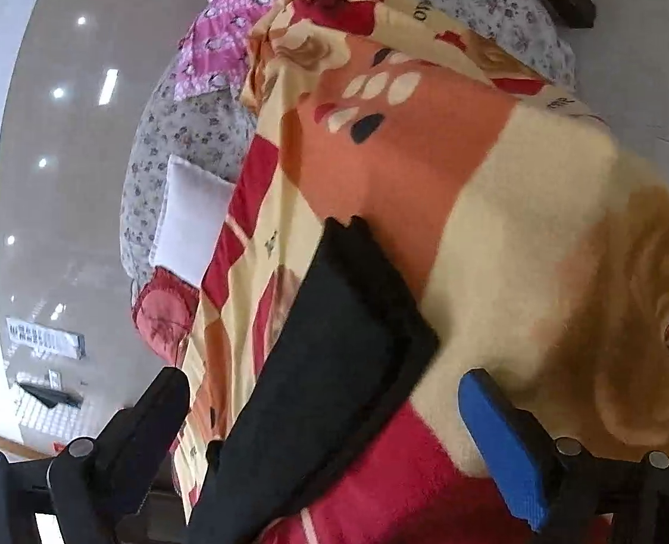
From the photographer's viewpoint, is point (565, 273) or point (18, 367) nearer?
point (565, 273)

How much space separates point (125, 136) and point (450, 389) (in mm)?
1533

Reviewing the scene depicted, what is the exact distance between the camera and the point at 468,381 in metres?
0.10

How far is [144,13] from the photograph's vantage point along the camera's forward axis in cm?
102.0

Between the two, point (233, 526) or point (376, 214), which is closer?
point (376, 214)

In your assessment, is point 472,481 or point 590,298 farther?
point 472,481

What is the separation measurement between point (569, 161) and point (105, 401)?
2.46 m

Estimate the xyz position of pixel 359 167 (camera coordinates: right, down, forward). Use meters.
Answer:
(0.016, -0.066, 0.225)

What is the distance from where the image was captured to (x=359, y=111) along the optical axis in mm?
256

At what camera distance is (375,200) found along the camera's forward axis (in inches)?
7.95

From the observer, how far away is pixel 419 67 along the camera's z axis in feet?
0.73

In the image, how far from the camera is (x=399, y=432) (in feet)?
0.48

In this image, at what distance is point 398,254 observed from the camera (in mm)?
174

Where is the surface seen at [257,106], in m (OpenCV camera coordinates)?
(-0.177, -0.383, 0.778)

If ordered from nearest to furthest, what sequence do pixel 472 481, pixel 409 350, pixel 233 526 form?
1. pixel 472 481
2. pixel 409 350
3. pixel 233 526

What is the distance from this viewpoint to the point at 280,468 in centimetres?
21.1

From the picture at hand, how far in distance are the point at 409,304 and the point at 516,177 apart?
0.07m

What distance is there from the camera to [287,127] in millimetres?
394

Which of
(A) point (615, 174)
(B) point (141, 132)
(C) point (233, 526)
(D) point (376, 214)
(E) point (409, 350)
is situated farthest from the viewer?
(B) point (141, 132)

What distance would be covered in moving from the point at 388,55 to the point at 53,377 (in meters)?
2.40

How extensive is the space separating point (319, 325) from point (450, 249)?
86 millimetres

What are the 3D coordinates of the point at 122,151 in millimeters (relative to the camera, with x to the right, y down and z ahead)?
(-858, -493, 1255)

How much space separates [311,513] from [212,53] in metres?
1.12
